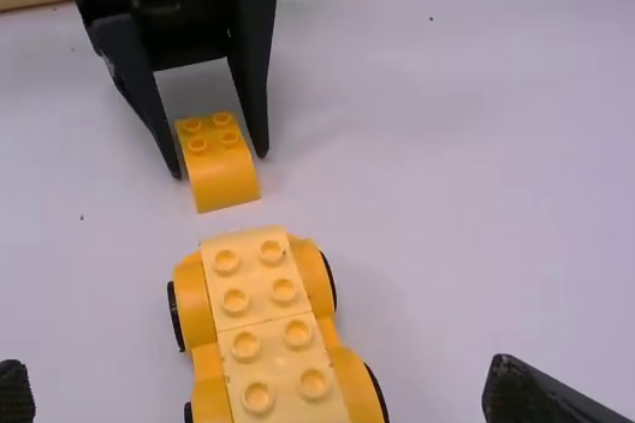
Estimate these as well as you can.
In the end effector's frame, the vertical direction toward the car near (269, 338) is down.
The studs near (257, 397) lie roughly 4.4cm from the fingertips.
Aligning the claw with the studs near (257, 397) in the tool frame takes 0.1cm right and 3.4cm down.
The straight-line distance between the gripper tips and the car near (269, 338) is 5.1cm.
